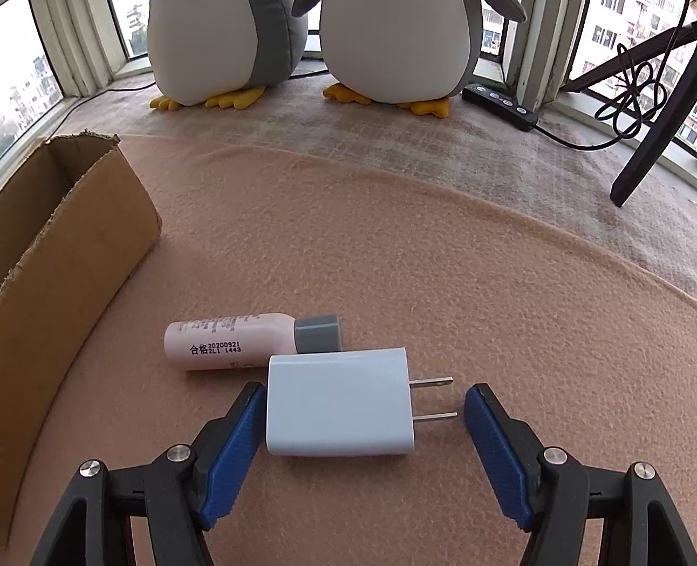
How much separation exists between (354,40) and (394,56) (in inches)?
1.30

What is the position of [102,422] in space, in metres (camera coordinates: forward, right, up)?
(0.117, -0.119, -0.064)

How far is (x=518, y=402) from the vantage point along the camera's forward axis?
11.3cm

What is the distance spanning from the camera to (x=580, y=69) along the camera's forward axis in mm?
209

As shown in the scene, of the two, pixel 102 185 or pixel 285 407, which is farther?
pixel 102 185

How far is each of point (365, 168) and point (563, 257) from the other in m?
0.123

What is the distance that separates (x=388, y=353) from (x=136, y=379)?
4.61 inches

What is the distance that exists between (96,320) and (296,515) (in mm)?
141

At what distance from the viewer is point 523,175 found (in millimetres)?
187

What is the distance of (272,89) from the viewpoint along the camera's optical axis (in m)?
0.280

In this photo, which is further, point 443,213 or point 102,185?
point 443,213

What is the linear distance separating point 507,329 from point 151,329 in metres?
0.166

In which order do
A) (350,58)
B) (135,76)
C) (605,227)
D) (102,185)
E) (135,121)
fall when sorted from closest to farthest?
(102,185), (605,227), (350,58), (135,121), (135,76)

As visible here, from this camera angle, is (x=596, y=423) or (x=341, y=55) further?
(x=341, y=55)

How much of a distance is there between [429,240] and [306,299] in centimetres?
6.5

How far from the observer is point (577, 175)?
0.623ft

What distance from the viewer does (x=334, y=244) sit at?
6.35 inches

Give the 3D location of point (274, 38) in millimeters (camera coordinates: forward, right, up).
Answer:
(225, -66, 210)

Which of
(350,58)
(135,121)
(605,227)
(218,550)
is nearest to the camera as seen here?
(218,550)

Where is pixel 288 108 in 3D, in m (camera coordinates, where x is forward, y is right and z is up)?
(0.250, -0.052, 0.146)

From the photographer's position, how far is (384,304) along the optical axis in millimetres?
142

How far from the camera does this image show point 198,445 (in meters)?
0.075

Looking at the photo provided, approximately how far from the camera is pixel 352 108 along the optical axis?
241mm
